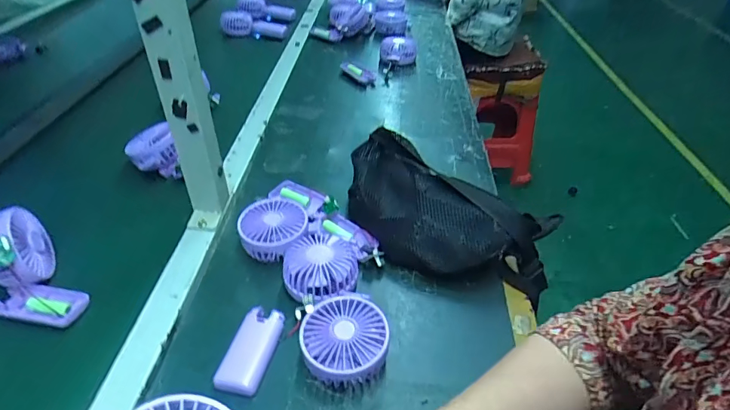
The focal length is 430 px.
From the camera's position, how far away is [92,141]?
0.999m

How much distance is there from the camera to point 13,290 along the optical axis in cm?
49.6

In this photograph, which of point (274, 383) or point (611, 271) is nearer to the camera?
point (274, 383)

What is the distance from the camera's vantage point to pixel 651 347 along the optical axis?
29.4 centimetres

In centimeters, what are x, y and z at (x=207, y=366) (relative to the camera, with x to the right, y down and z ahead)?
(-16.6, 17.1, 45.8)

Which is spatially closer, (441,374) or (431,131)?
(441,374)

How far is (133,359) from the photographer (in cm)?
44.2

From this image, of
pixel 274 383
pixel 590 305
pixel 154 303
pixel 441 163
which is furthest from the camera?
pixel 441 163

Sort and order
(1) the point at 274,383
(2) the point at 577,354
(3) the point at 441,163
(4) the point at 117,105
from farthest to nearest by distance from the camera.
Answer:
(4) the point at 117,105 > (3) the point at 441,163 > (1) the point at 274,383 > (2) the point at 577,354

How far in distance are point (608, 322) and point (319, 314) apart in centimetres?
26.0

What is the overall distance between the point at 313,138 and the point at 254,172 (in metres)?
0.134

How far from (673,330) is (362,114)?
2.211ft

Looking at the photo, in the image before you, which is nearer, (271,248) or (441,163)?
(271,248)

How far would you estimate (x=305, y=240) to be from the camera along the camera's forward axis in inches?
20.57

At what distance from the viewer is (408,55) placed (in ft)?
3.557

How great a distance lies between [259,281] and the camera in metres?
0.545

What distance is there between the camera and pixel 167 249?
3.600 feet

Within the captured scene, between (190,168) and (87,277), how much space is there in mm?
691

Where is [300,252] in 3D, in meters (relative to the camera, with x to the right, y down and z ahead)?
(-0.075, 0.055, 0.508)

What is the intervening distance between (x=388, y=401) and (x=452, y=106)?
2.137 ft

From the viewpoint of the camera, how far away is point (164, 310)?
487 mm

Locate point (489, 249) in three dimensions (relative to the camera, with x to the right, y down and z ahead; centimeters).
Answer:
(14.5, 5.2, 50.5)

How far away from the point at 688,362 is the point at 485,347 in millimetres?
237
